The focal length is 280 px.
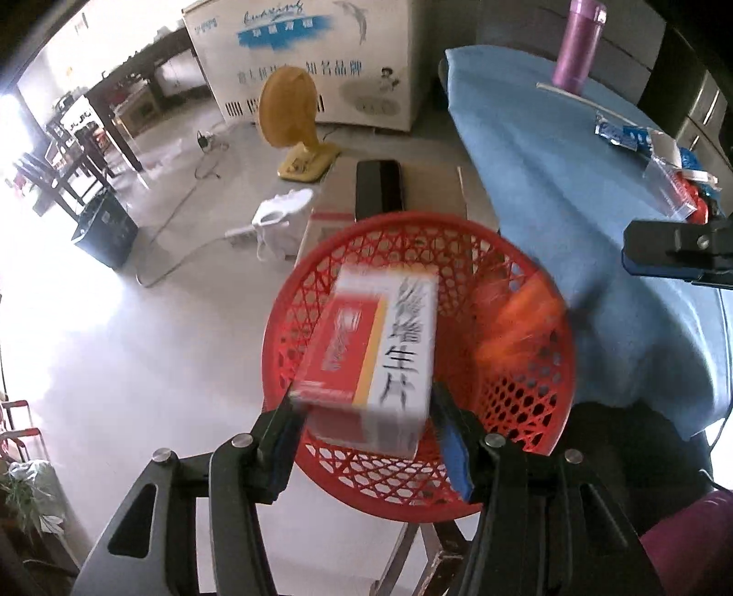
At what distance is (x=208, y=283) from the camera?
34.36 inches

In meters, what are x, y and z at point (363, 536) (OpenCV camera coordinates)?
(-0.006, 0.588, 0.572)

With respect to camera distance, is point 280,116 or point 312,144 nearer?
point 280,116

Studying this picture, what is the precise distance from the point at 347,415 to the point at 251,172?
1279 mm

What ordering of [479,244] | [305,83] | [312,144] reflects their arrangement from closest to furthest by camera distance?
[479,244], [305,83], [312,144]

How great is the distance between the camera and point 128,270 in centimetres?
94.3

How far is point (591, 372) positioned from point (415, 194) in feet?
1.149

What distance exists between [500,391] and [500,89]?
1.195 ft

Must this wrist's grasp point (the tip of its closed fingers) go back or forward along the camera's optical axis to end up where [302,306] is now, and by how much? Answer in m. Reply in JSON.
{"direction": "forward", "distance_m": 0.091}

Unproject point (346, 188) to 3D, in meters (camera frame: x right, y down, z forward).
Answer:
(-0.032, -0.197, 0.410)

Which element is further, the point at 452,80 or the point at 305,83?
the point at 305,83

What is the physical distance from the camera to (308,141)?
94.8cm

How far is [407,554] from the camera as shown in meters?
0.505

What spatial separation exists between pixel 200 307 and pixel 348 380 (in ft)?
3.042

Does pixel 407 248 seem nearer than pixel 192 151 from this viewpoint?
Yes

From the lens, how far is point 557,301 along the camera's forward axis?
0.192 metres

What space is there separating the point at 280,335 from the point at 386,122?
3.875 ft

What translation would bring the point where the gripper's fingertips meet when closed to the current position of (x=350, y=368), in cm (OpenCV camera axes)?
(-0.6, -1.4, -2.3)

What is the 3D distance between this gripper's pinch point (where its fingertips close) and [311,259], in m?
0.127

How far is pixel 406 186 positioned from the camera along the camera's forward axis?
41.7cm

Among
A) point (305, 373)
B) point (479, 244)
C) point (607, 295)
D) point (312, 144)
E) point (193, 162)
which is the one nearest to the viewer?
point (305, 373)

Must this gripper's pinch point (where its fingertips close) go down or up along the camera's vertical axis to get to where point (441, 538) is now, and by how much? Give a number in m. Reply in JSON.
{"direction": "down", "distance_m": 0.247}

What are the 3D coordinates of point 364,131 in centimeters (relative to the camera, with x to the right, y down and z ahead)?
(-0.8, -83.2, 109.4)

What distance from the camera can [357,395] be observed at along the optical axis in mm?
98

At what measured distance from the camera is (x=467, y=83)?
24.2 centimetres

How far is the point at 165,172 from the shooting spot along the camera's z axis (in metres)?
1.199

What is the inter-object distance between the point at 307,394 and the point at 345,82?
1234mm
